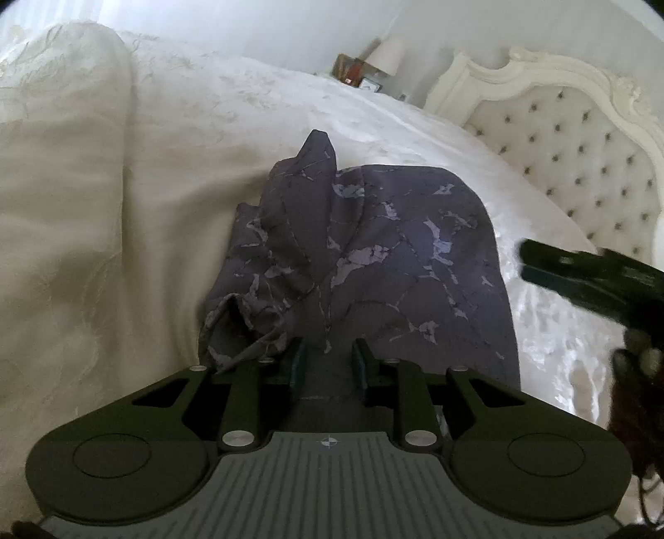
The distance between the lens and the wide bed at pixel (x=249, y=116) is 39.0 cm.
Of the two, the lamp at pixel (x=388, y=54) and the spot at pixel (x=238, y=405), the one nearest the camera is the spot at pixel (x=238, y=405).
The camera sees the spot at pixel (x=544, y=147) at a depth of 107.3 cm.
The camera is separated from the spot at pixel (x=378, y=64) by 142.3 cm.
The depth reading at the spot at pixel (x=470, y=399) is 7.2 cm.
